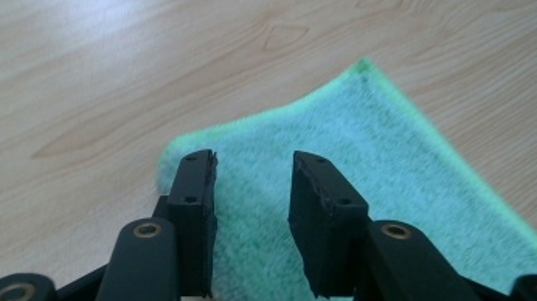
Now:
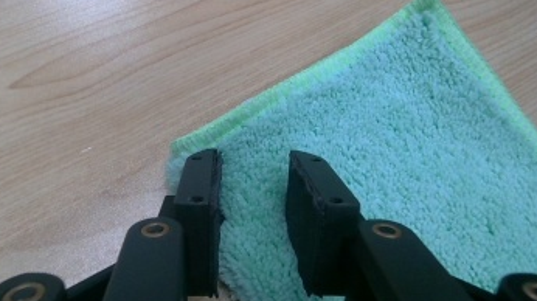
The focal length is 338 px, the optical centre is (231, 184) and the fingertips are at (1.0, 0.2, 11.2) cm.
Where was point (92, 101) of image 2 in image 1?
[99, 167]
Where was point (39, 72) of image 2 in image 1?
[56, 142]
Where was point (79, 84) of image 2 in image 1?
[89, 152]
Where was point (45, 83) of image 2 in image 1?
[61, 152]
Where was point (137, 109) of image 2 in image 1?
[137, 172]
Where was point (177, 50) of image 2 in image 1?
[172, 117]
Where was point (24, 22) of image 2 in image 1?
[44, 99]
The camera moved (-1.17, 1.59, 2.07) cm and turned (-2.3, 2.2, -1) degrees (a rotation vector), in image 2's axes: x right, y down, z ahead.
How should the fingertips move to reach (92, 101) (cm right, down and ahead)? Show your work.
In image 1: (99, 167)
Lens distortion: small
Without the rotation = (99, 167) rotated by (2.3, -2.2, 1) degrees = (84, 151)
Disparity in y = 151 - 101 = 50 px
Pixels from centre = 151 - 184 = -33 px
Depth = (focal length * move down - pixels from centre * move ahead) / disparity = (338 * 1.59 - (-33) * 2.07) / 50 = (537.42 - (-68.31)) / 50 = 605.73 / 50 = 12.1 cm
Right of the camera = (x - centre x) * depth / focal length = (92 - 231) * 12.1 / 338 = -5.0 cm
Down from the camera = (y - centre y) * depth / focal length = (101 - 184) * 12.1 / 338 = -3.0 cm
Offset = (right, down, depth) - fingertips = (-5.0, -3.0, 12.1) - (1.0, 0.2, 11.2) = (-6.0, -3.2, 0.9) cm
Would the fingertips close on that exact spot? no
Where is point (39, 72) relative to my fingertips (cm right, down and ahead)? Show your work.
In image 1: (56, 142)
Lens distortion: small
Without the rotation = (56, 142) rotated by (2.3, -2.2, 1) degrees = (39, 124)
Disparity in y = 124 - 72 = 52 px
Pixels from centre = 124 - 184 = -60 px
Depth = (focal length * move down - pixels from centre * move ahead) / disparity = (338 * 1.59 - (-60) * 2.07) / 52 = (537.42 - (-124.2)) / 52 = 661.62 / 52 = 12.7 cm
Right of the camera = (x - centre x) * depth / focal length = (39 - 231) * 12.7 / 338 = -7.2 cm
Down from the camera = (y - centre y) * depth / focal length = (72 - 184) * 12.7 / 338 = -4.2 cm
Offset = (right, down, depth) - fingertips = (-7.2, -4.2, 12.7) - (1.0, 0.2, 11.2) = (-8.2, -4.4, 1.5) cm
Would the fingertips close on that exact spot? no
